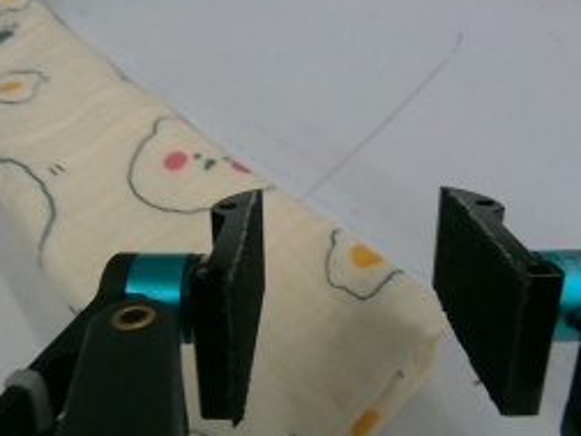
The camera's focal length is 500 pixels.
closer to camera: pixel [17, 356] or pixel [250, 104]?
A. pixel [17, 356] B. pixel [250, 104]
A. pixel [17, 356]
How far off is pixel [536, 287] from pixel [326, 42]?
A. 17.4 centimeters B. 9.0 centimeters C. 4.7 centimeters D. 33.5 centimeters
A. 17.4 centimeters
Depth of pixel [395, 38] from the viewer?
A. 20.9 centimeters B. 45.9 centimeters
A. 20.9 centimeters
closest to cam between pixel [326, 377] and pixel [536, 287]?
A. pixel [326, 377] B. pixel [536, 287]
B. pixel [536, 287]
